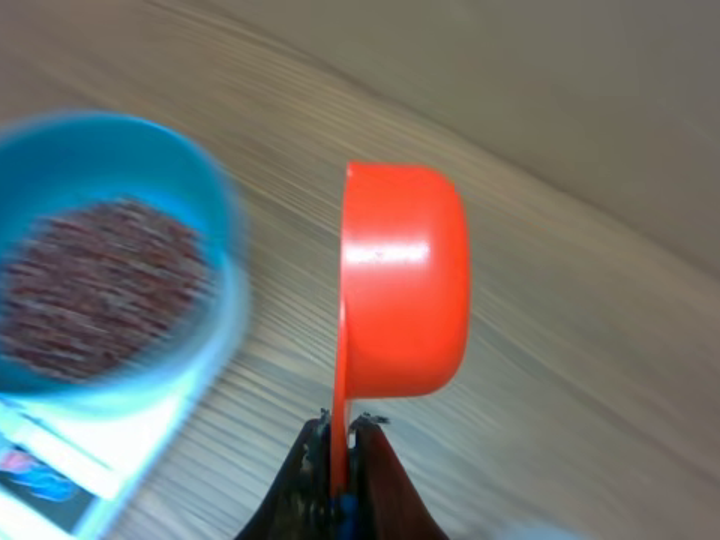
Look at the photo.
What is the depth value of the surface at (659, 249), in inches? about 16.5 in
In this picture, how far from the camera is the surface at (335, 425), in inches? about 3.4 in
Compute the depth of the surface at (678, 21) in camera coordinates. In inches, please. about 22.4 in
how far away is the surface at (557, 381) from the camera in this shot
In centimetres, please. about 35.6 cm
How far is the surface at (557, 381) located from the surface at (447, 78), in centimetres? about 30.5 cm
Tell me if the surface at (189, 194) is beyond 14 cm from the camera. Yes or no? yes
